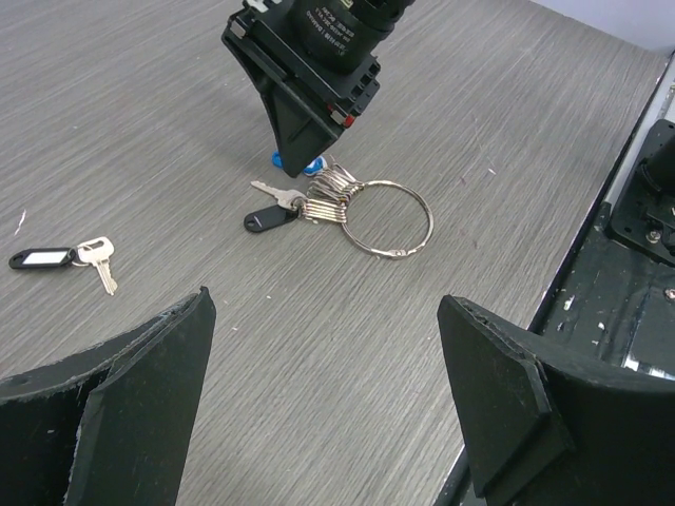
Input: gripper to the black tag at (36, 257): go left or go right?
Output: Should be left.
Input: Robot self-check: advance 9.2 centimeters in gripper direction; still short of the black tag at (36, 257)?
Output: Yes.
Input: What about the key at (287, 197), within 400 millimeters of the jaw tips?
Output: Yes.
